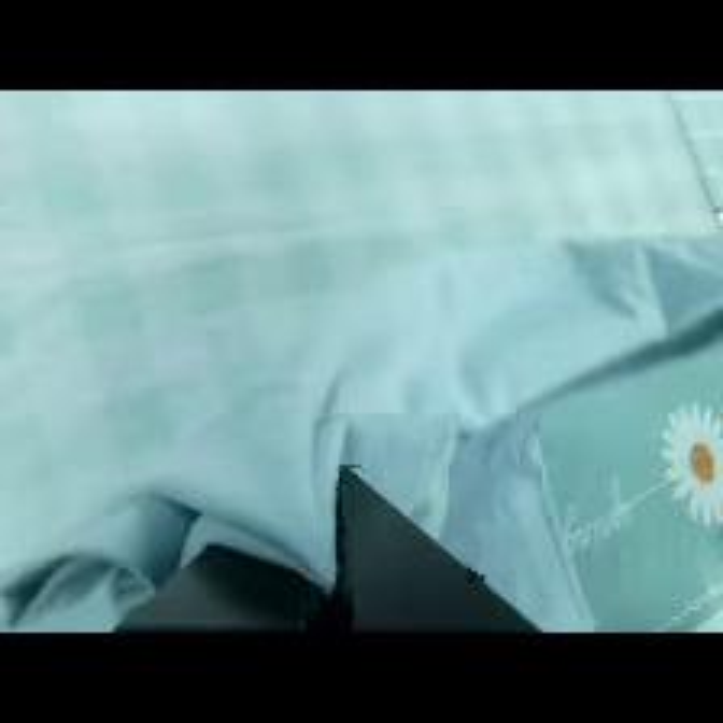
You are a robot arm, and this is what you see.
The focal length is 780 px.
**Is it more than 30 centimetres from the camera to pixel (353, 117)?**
Yes.

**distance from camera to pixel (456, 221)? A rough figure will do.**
68 centimetres or so.

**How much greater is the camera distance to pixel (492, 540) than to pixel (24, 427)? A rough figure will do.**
About 16 centimetres.

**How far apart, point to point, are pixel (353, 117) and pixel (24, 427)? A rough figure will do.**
~37 centimetres

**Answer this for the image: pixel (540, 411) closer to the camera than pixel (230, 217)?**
No.

